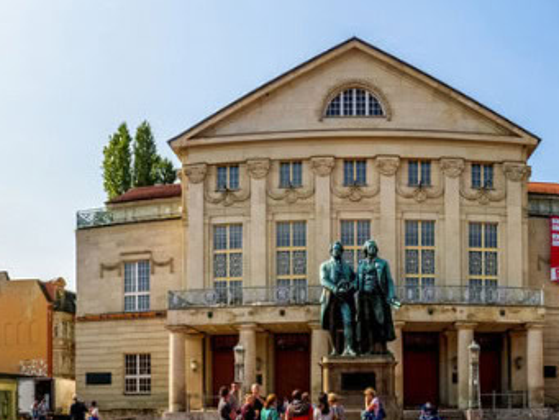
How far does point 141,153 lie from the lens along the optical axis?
3034 inches

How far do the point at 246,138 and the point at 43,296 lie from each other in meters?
22.7

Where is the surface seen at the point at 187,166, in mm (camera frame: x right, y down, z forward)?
(-4003, -1873, 55519)

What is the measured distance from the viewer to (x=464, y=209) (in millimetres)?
55205

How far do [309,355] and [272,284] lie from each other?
3.27m

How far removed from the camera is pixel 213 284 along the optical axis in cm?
5472

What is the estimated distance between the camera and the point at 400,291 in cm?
5301

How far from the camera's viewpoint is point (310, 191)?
2151 inches

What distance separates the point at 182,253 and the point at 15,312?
19.8 m

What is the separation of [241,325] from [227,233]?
16.9 feet

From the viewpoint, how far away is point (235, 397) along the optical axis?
76.7 feet

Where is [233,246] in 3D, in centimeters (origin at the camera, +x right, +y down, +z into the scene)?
(-200, 157, 5496)

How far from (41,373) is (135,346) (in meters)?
15.7

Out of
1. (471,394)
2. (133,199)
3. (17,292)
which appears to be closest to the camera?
(471,394)

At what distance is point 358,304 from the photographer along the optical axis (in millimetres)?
29049

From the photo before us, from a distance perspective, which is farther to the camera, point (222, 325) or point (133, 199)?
point (133, 199)

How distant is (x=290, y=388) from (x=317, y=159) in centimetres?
965

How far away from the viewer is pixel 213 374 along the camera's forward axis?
55540 millimetres

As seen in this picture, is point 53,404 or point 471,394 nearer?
point 471,394

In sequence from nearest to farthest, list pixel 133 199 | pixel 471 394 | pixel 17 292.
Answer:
1. pixel 471 394
2. pixel 133 199
3. pixel 17 292

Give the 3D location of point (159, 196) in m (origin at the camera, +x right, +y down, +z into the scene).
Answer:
(-5.67, -0.66, 60.47)

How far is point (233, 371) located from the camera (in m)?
54.9

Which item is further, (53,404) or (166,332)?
(53,404)
